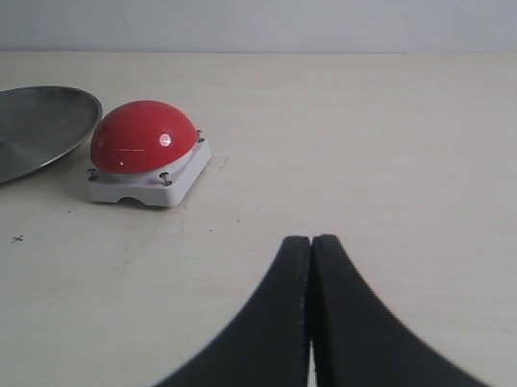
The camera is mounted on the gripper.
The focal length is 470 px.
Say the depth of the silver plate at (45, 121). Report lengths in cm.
Maybe 54.8 centimeters.
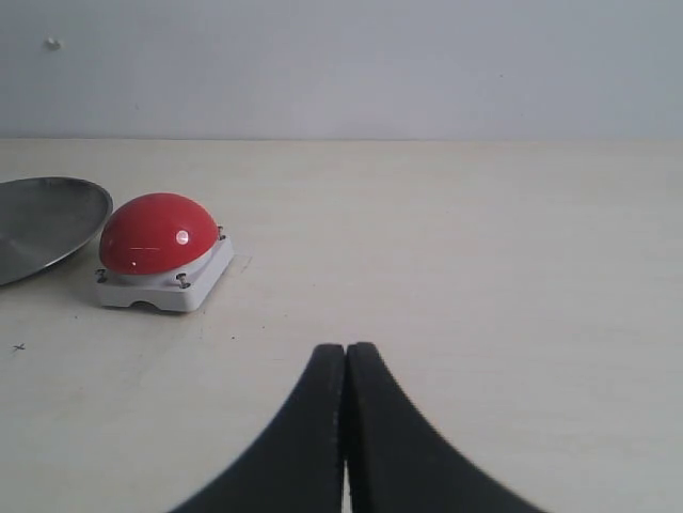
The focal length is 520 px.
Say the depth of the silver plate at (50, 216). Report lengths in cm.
Maybe 54.8 centimeters.
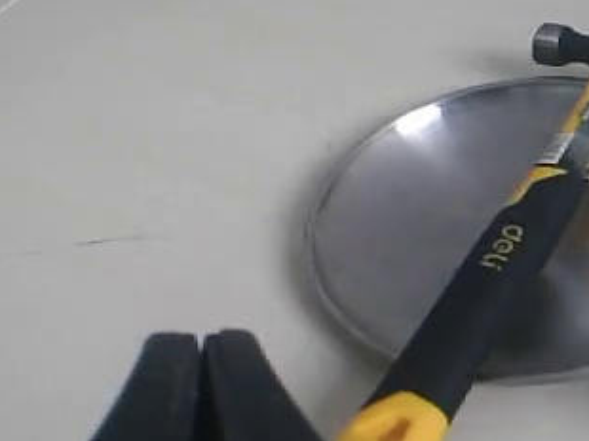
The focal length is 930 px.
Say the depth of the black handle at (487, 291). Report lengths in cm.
Maybe 39.4 centimeters.
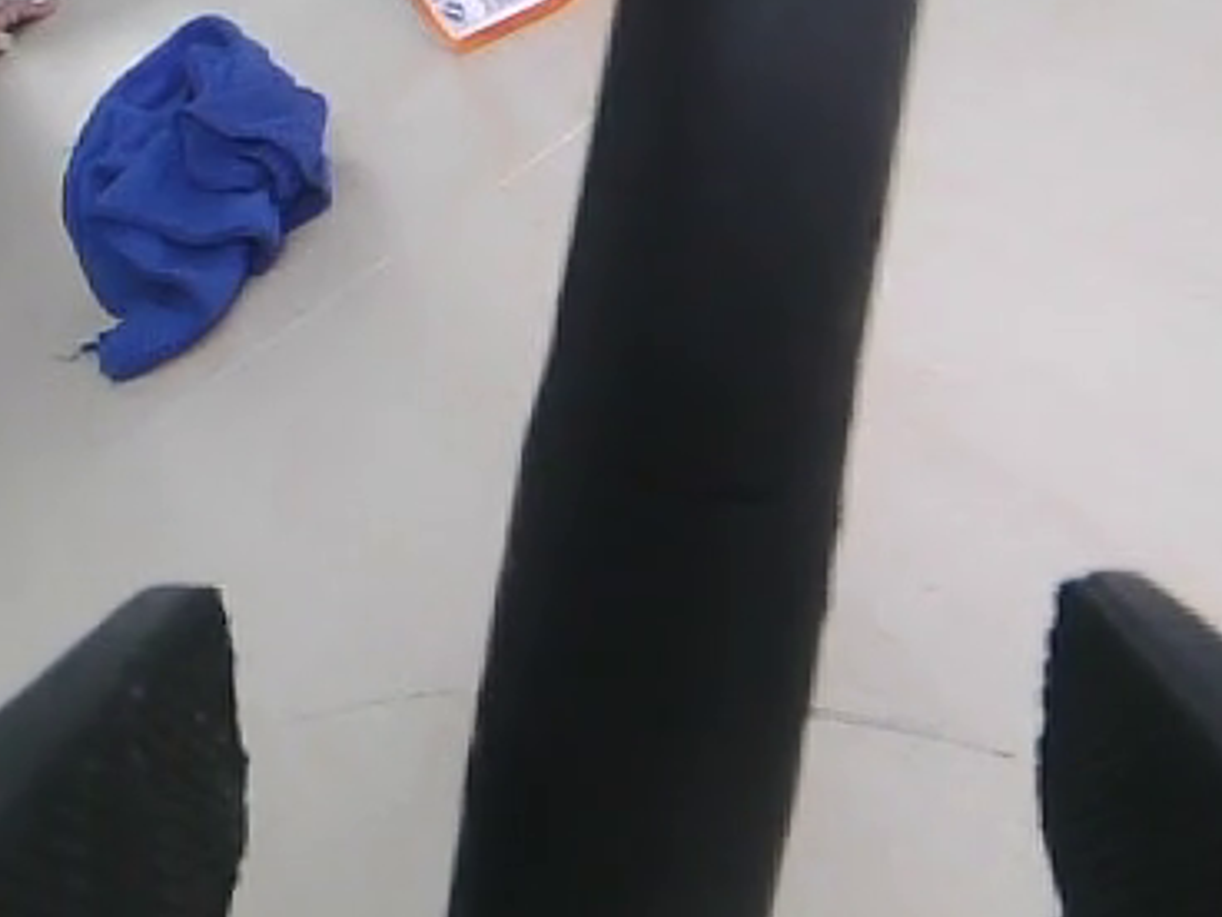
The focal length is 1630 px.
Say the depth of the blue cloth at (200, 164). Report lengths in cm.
Maybe 74.4 centimeters.
